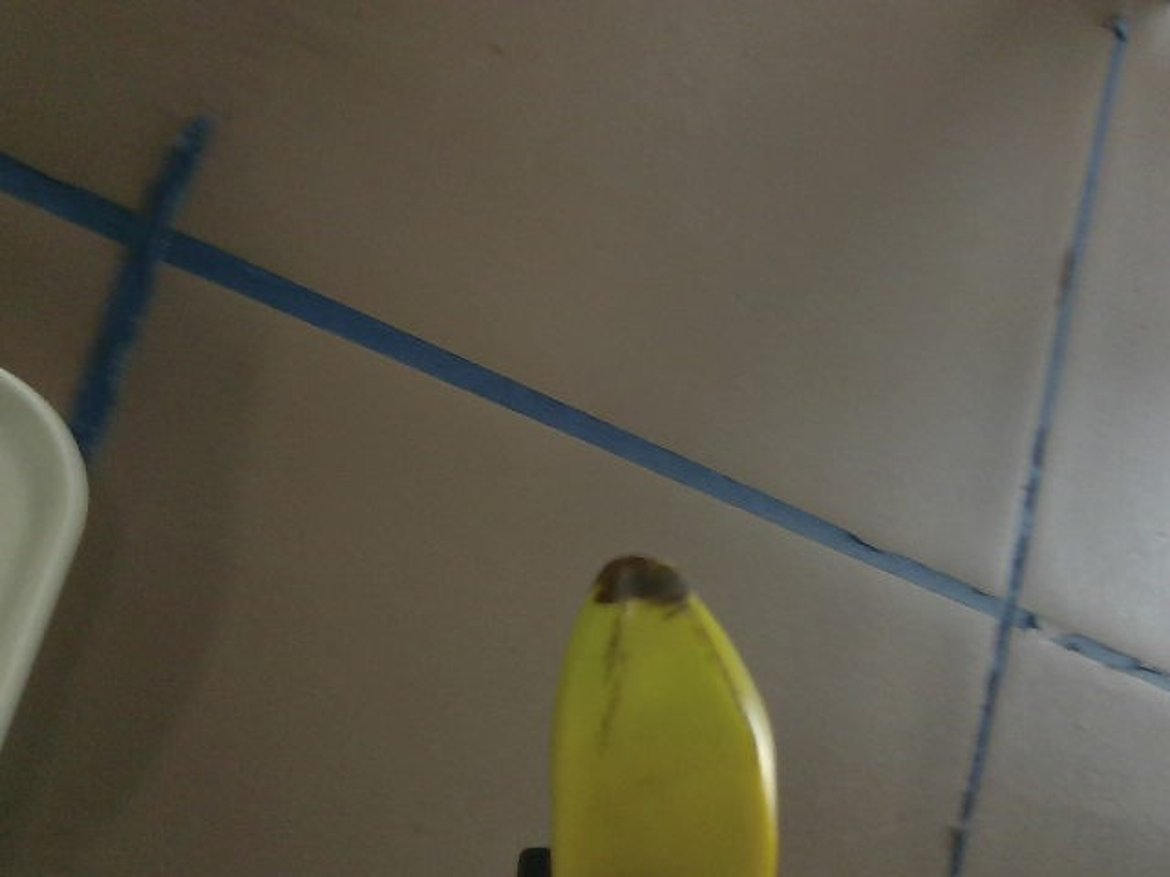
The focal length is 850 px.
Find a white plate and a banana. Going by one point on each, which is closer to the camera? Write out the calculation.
White plate: pixel (42, 474), depth ≈ 22.7 cm
Banana: pixel (664, 753), depth ≈ 12.4 cm
Compare the depths: 12.4 < 22.7
Closer to the camera: banana
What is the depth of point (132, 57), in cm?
24.1
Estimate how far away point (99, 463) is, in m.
0.239
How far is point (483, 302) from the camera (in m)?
0.293
